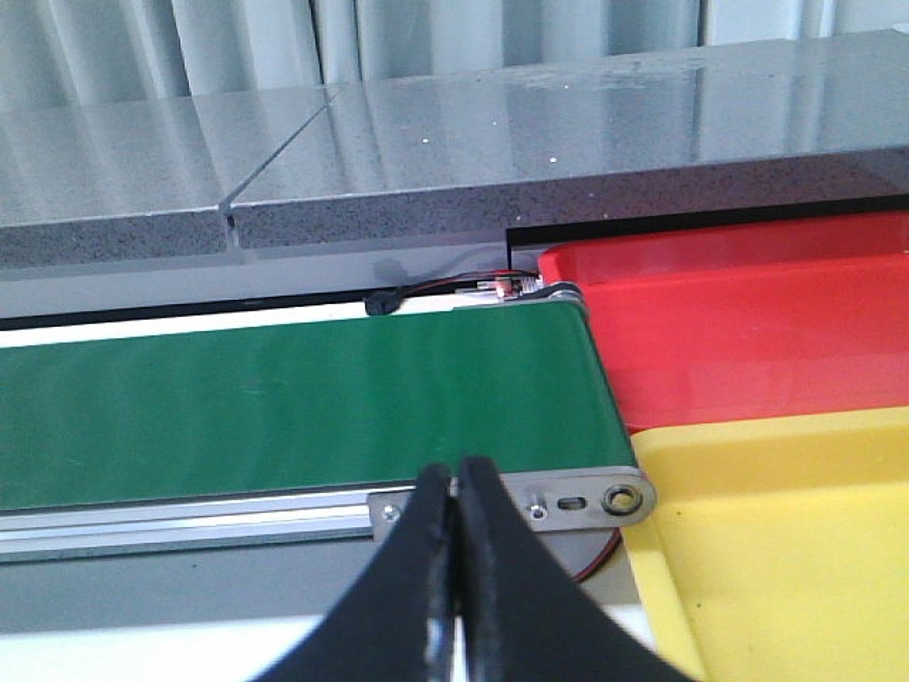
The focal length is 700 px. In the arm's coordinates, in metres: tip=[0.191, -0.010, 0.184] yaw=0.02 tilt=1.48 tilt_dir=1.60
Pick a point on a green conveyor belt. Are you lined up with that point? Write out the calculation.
Green conveyor belt: pixel (343, 401)
Going straight down, the gripper lands: below the picture
Offset right in the picture ≈ -0.066 m
Offset up in the picture ≈ 0.202 m
Picture right, in the arm's axes = (cos(yaw), sin(yaw)) = (cos(0.02), sin(0.02)) = (1.000, 0.020)
Picture up, in the arm's axes = (-sin(yaw), cos(yaw)) = (-0.020, 1.000)
Move = offset right × picture right + offset up × picture up = -0.066 × (1.000, 0.020) + 0.202 × (-0.020, 1.000) = (-0.070, 0.201) m
Target = tip + move = (0.191, -0.010) + (-0.070, 0.201) = (0.121, 0.191) m
Distance to move = √((-0.070)² + 0.201²) = 0.213 m
Lined up (within 0.02 m)? 0.213 ≥ 0.02, so no
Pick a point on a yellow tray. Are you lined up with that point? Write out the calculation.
Yellow tray: pixel (769, 554)
Going straight down, the gripper lands: below the picture
Offset right in the picture ≈ 0.126 m
Offset up in the picture ≈ 0.153 m
Picture right, in the arm's axes = (cos(yaw), sin(yaw)) = (cos(0.02), sin(0.02)) = (1.000, 0.020)
Picture up, in the arm's axes = (-sin(yaw), cos(yaw)) = (-0.020, 1.000)
Move = offset right × picture right + offset up × picture up = 0.126 × (1.000, 0.020) + 0.153 × (-0.020, 1.000) = (0.123, 0.156) m
Target = tip + move = (0.191, -0.010) + (0.123, 0.156) = (0.314, 0.146) m
Distance to move = √(0.123² + 0.156²) = 0.199 m
Lined up (within 0.02 m)? 0.199 ≥ 0.02, so no
